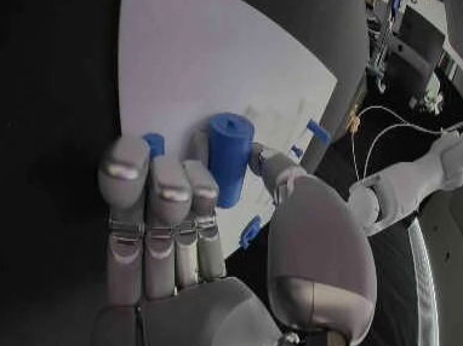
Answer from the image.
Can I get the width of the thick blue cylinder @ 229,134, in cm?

2.9 centimetres.

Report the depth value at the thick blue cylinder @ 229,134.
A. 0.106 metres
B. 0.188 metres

A

